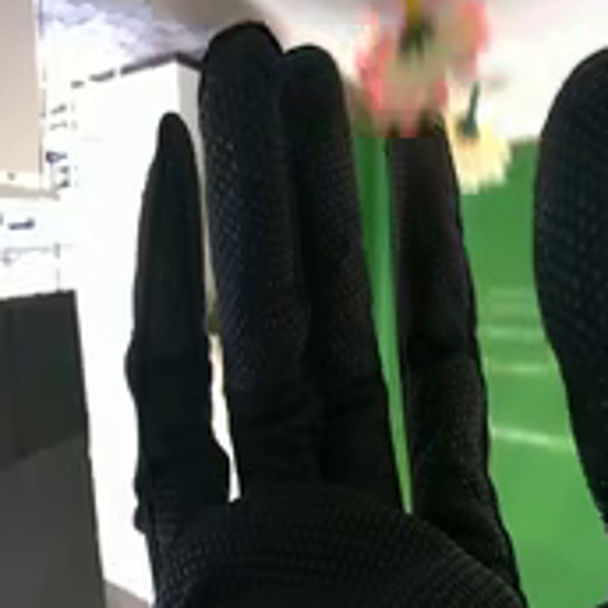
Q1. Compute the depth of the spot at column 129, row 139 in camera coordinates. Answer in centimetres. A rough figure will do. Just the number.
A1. 280

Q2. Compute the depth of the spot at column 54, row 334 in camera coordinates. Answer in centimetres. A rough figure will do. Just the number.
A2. 73

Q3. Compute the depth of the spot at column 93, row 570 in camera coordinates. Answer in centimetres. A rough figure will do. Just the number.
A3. 76

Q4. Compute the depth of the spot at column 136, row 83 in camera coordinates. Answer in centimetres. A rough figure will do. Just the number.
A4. 277

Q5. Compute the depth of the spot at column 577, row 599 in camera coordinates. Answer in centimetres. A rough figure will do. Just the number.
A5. 113

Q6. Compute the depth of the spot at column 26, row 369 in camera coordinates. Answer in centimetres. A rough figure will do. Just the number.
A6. 68

